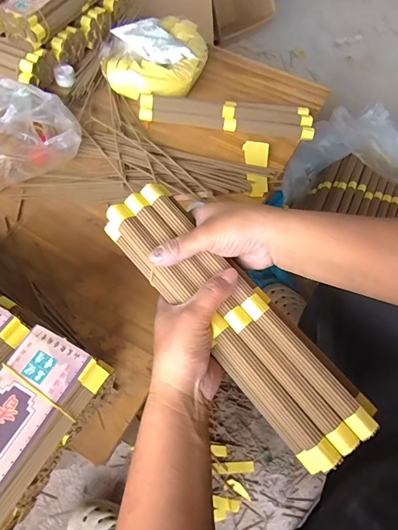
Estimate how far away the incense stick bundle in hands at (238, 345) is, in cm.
35.8
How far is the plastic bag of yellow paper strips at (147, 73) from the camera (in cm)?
69.8
